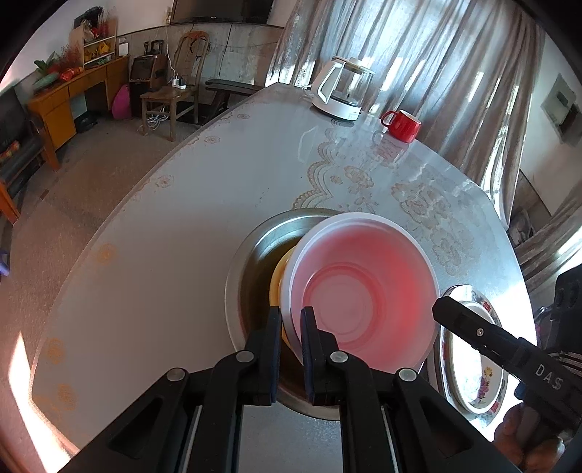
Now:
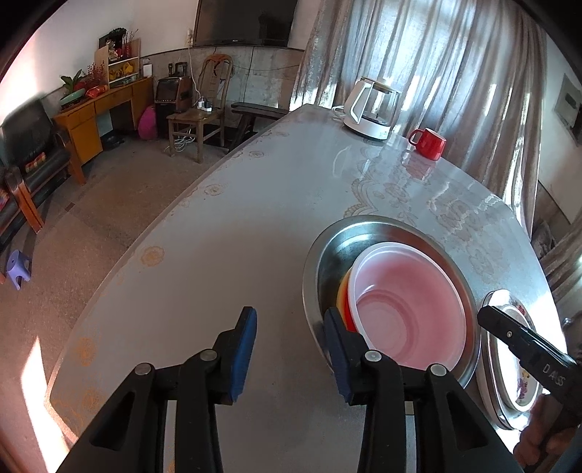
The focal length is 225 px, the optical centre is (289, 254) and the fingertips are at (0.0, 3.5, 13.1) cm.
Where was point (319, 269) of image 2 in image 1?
[245, 271]
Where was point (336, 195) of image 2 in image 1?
[290, 181]
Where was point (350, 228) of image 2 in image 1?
[286, 223]
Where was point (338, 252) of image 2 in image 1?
[266, 252]
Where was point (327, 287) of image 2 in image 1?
[258, 285]
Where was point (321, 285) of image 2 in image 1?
[248, 286]
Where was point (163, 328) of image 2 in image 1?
[118, 326]
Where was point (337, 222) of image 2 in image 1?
[275, 217]
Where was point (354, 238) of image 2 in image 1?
[286, 235]
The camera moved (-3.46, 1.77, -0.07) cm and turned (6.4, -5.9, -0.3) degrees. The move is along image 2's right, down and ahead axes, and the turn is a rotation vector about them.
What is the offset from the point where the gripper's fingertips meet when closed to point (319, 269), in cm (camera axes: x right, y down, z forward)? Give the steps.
In image 1: (245, 271)
Lens distortion: small
With the camera's turn undone = (245, 271) rotated by (-6.4, 5.9, 0.3) degrees = (268, 296)
Shift in x = 268 − 319 = -51 px
Pixels from centre = 268 − 289 = -21 px
Depth = (focal length × move right − pixels from centre × move ahead) ÷ shift = (225 × (-3.46) − (-21) × (-0.07)) ÷ (-51) = (-778.5 − 1.47) ÷ (-51) = -779.97 ÷ (-51) = 15.3 cm
Right of the camera = (x − centre x) × depth ÷ focal length = (319 − 289) × 15.3 ÷ 225 = 2.0 cm
Down from the camera = (y − centre y) × depth ÷ focal length = (269 − 254) × 15.3 ÷ 225 = 1.0 cm
Offset = (right, down, depth) − fingertips = (2.0, 1.0, 15.3) − (0.0, 3.5, 13.1) = (2.0, -2.5, 2.2) cm
Is that point where the fingertips would close? no
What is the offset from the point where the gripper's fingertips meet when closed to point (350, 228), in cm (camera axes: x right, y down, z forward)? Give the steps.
In image 1: (286, 223)
Lens distortion: small
With the camera's turn undone = (286, 223) rotated by (-6.4, 5.9, 0.3) degrees = (309, 248)
Shift in x = 309 − 350 = -41 px
Pixels from centre = 309 − 289 = 20 px
Depth = (focal length × move right − pixels from centre × move ahead) ÷ shift = (225 × (-3.46) − 20 × (-0.07)) ÷ (-41) = (-778.5 − (-1.4)) ÷ (-41) = -777.1 ÷ (-41) = 19.0 cm
Right of the camera ≈ 5.4 cm
Down from the camera ≈ -2.3 cm
Offset = (right, down, depth) − fingertips = (5.4, -2.3, 19.0) − (0.0, 3.5, 13.1) = (5.4, -5.8, 5.9) cm
Is that point where the fingertips would close? no
